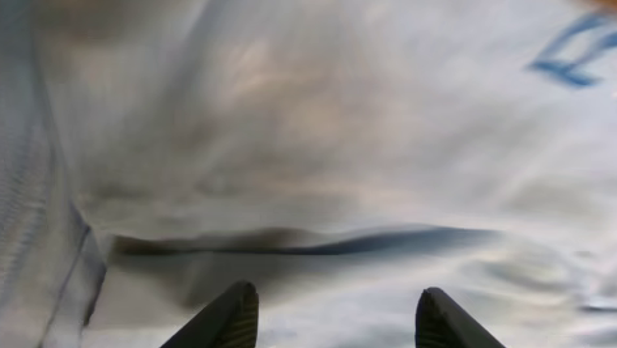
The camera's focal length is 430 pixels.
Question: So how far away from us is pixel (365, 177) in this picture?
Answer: About 14.4 cm.

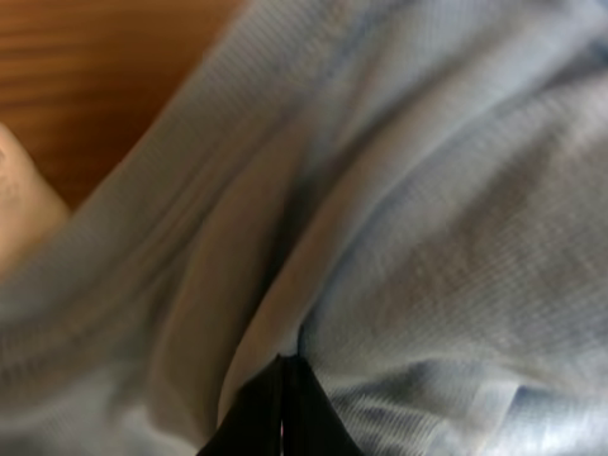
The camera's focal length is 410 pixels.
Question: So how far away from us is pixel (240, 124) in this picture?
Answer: About 9.3 cm.

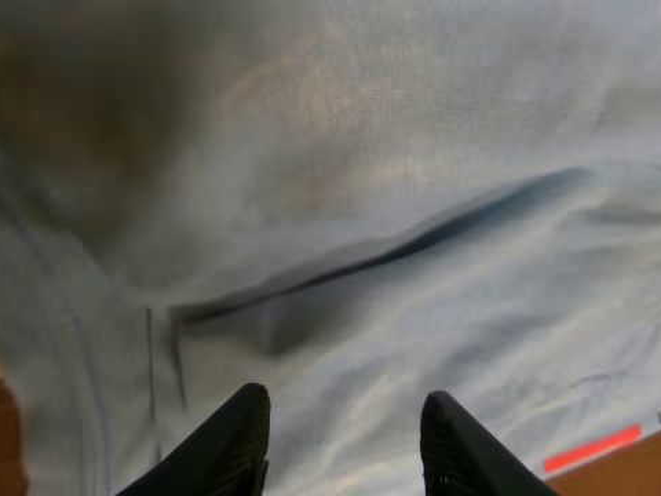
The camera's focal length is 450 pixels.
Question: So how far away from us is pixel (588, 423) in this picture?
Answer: About 21.5 cm.

